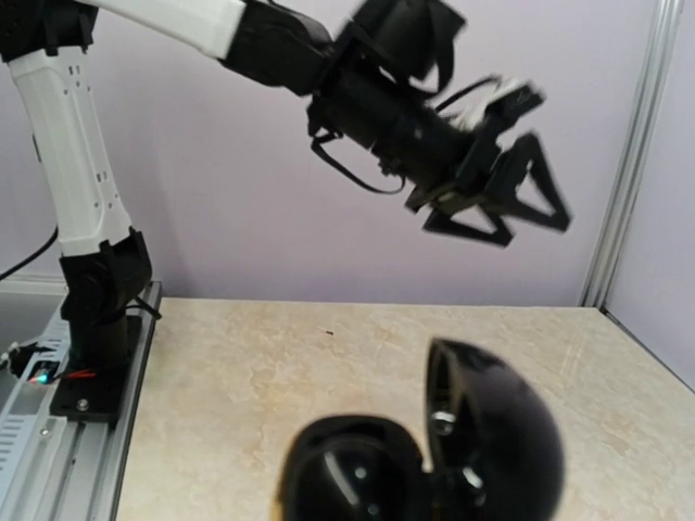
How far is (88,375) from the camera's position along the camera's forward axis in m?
0.548

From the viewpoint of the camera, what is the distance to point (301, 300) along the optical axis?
2.806ft

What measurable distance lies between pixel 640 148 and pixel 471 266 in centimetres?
34.3

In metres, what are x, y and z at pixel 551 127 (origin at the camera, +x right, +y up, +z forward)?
(0.323, 0.206, 0.813)

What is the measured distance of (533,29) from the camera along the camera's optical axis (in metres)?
0.745

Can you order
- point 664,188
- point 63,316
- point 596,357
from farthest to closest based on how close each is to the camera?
point 664,188 > point 596,357 > point 63,316

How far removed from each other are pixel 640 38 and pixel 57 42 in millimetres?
817

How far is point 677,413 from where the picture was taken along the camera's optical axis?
24.60 inches

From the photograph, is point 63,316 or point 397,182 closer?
point 63,316

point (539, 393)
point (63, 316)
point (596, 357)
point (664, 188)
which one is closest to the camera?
point (63, 316)

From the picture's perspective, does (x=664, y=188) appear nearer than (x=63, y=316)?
No

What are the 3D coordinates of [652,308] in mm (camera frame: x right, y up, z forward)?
(497, -77, 817)

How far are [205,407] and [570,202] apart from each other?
660mm

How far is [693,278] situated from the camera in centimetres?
73.2

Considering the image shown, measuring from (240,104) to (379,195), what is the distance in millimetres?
239

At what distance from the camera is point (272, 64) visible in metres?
0.393

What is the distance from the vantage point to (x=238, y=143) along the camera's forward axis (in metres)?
0.739

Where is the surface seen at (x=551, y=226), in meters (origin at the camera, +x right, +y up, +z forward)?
(0.158, 0.026, 0.404)

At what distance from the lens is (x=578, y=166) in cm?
85.0

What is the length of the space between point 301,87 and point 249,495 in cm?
33.5

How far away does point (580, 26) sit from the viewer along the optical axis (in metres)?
0.755

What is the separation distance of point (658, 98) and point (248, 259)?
0.696m
